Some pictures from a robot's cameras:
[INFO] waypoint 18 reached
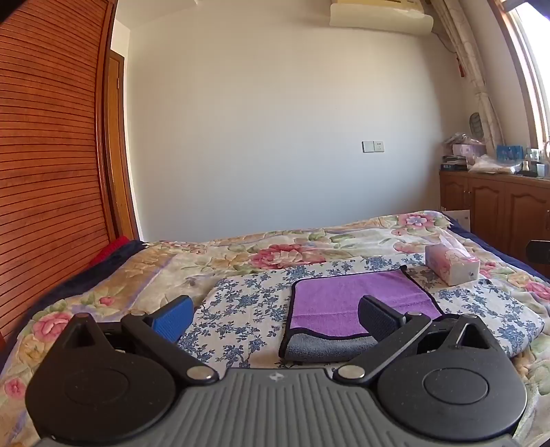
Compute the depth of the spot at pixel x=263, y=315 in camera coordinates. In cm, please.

48.2 cm.

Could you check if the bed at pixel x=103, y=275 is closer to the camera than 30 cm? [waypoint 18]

No.

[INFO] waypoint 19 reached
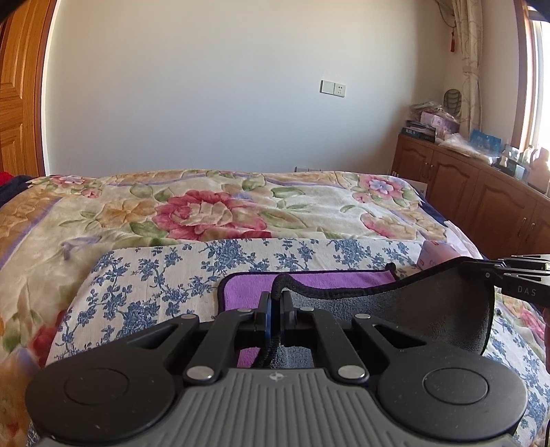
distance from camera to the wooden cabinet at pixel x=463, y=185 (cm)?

110.6 cm.

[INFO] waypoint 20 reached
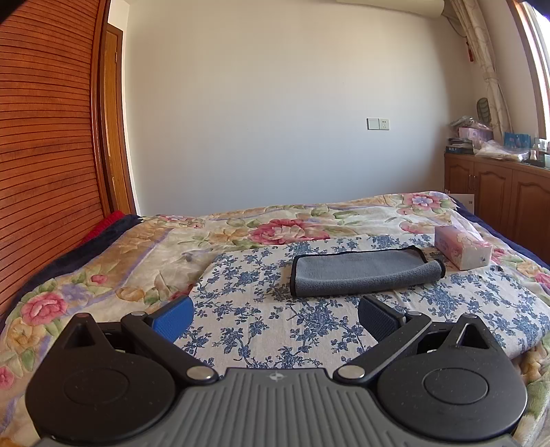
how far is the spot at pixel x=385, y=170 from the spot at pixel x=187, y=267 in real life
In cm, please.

159.1 cm.

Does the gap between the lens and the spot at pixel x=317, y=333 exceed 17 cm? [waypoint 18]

Yes.

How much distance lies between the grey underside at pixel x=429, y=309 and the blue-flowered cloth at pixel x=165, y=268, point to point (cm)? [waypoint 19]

34.4 cm.

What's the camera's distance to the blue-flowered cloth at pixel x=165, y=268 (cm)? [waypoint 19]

35.3 cm.

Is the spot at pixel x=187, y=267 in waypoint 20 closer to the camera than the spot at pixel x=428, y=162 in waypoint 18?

Yes.

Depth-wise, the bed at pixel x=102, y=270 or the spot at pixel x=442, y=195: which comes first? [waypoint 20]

The bed at pixel x=102, y=270.

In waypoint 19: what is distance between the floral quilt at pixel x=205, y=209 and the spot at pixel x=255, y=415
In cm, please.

58.4 cm.

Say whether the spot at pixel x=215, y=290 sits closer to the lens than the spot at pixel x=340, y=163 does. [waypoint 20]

Yes.

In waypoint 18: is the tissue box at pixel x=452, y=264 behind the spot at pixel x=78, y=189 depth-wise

No.

